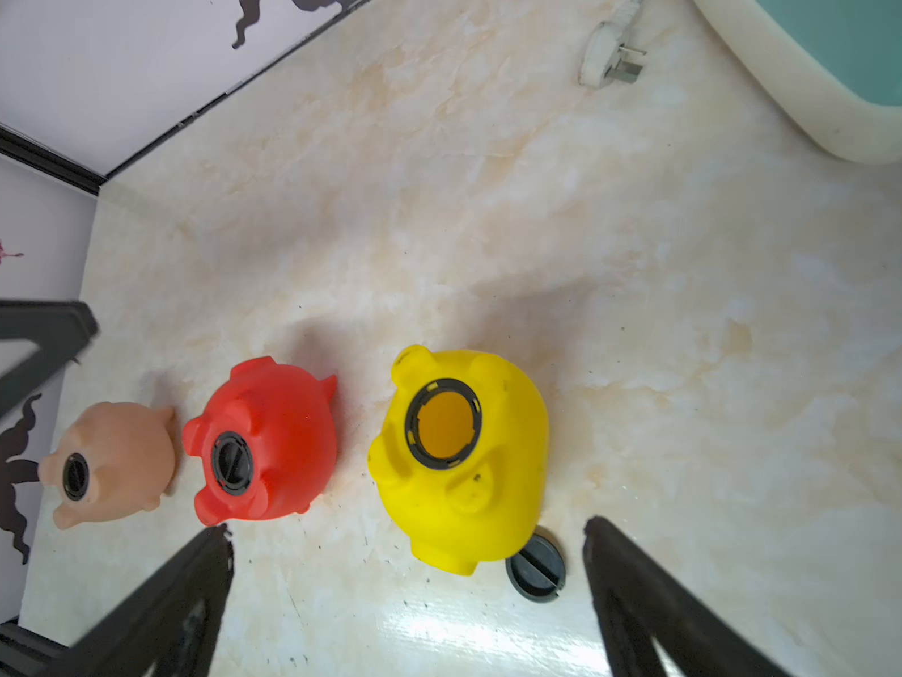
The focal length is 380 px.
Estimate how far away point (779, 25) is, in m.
0.22
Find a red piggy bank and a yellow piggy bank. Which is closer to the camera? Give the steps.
Red piggy bank: at (262, 436), depth ≈ 26.7 cm
Yellow piggy bank: at (459, 450), depth ≈ 20.7 cm
Depths: 20.7 < 26.7
Closer to the camera: yellow piggy bank
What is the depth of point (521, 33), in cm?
34.6
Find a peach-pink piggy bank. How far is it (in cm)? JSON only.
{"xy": [111, 464], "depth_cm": 38.3}
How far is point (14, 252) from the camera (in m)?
0.67
